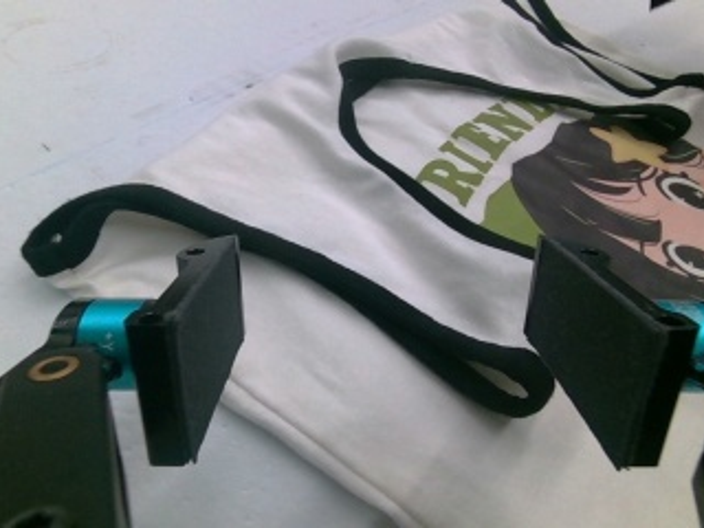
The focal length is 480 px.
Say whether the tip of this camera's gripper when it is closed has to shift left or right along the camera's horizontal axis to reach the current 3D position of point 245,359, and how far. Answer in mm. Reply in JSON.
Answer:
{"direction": "left", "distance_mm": 39}

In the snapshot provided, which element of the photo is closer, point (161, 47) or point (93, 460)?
point (93, 460)

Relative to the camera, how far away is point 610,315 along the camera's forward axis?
0.080 metres

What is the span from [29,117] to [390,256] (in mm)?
165

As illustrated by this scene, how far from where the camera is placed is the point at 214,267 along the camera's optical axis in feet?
0.286

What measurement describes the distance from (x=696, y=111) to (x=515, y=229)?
0.179m

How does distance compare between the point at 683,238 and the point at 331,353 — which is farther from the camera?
the point at 683,238

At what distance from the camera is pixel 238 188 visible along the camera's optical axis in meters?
0.187

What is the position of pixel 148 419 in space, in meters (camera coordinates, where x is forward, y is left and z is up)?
(0.072, 0.031, -0.024)

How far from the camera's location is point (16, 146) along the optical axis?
187 millimetres

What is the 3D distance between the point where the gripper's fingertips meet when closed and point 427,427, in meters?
0.045

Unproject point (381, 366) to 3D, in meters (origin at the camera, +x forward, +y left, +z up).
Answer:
(0.144, -0.009, -0.031)

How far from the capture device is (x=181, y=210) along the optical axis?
158 millimetres

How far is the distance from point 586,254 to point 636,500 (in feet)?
0.258

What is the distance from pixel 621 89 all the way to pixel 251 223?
0.772 ft

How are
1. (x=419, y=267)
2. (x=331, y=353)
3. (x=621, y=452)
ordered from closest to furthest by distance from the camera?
(x=621, y=452), (x=331, y=353), (x=419, y=267)

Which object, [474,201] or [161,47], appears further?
[161,47]

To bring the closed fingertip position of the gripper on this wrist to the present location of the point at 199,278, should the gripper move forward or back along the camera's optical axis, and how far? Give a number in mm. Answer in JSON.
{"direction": "back", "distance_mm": 32}

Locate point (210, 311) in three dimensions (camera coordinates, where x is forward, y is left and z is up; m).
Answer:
(0.084, 0.025, -0.008)

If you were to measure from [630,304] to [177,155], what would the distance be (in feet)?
0.570

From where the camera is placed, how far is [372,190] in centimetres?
19.6

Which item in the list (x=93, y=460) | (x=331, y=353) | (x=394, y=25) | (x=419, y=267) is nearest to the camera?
(x=93, y=460)

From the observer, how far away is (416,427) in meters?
0.133

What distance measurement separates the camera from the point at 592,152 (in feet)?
0.768

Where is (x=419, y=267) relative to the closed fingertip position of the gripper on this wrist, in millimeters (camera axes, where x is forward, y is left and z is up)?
(59, -16, 6)

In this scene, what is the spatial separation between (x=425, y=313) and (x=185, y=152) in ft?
0.390

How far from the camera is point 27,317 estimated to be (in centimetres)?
13.8
